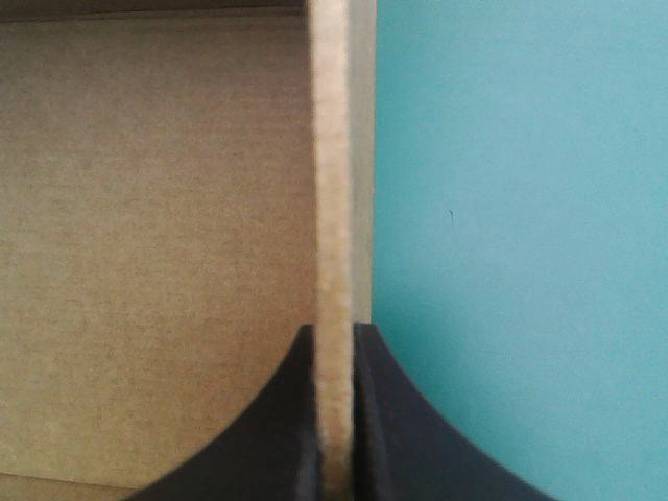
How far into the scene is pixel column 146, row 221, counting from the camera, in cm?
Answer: About 18.6 cm.
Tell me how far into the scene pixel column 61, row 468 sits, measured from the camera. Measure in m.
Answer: It's 0.210 m away.
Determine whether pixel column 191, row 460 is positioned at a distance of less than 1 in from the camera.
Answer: No
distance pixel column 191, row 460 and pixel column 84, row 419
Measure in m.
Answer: Somewhere around 0.165 m.
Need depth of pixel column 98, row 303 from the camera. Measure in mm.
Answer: Approximately 194 mm.
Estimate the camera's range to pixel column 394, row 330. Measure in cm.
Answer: 39.2 cm.
